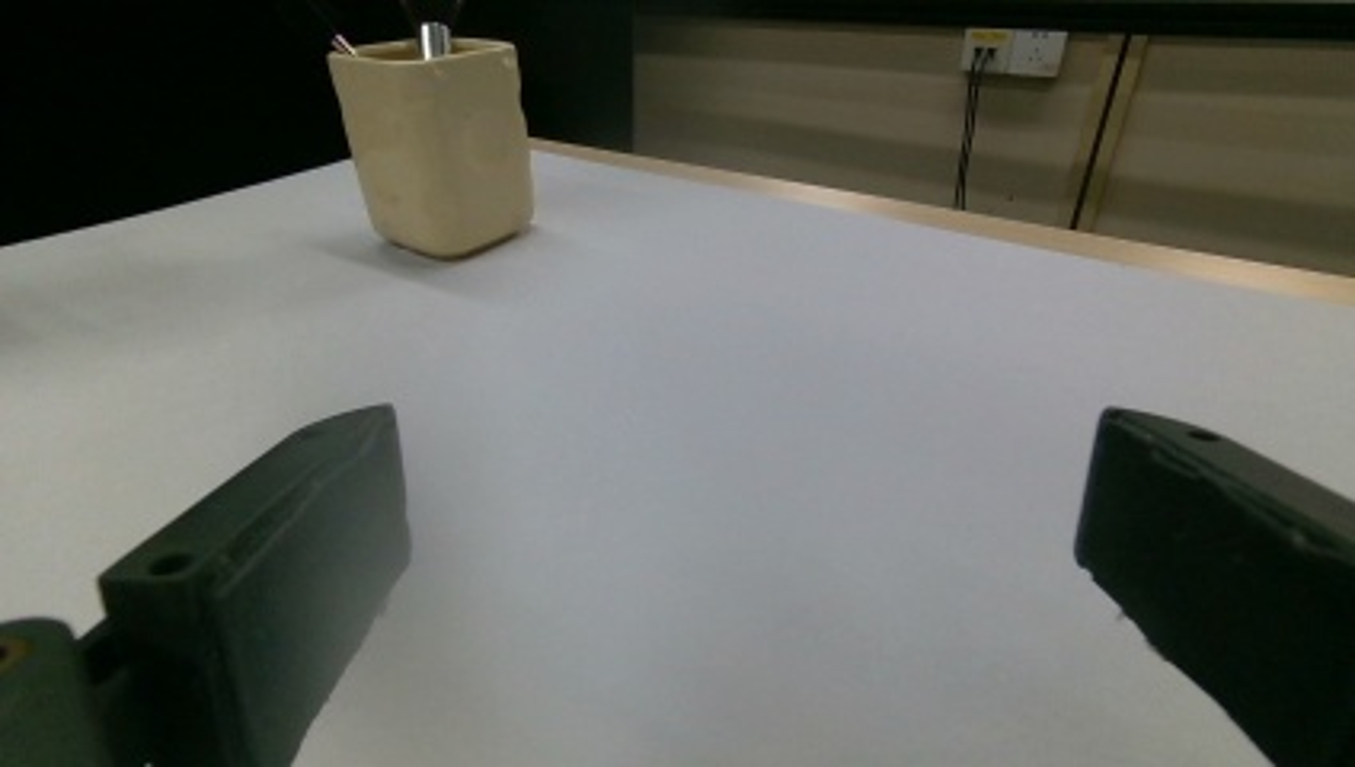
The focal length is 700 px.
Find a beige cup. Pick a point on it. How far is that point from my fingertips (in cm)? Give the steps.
Where the fingertips would meet: at (731, 423), depth ≈ 11.2 cm
Beige cup: at (436, 126), depth ≈ 36.1 cm
Ahead = object depth - fingertip depth = 36.1 - 11.2 = 24.9 cm
Right of the fingertips ≈ -13.4 cm
Down from the fingertips ≈ -14.0 cm
Total distance = √(ahead² + right² + down²) = √(24.9² + (-13.4)² + (-14.0)²) = 31.6 cm
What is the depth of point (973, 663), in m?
0.172
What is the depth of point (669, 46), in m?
1.598
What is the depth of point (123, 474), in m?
0.247
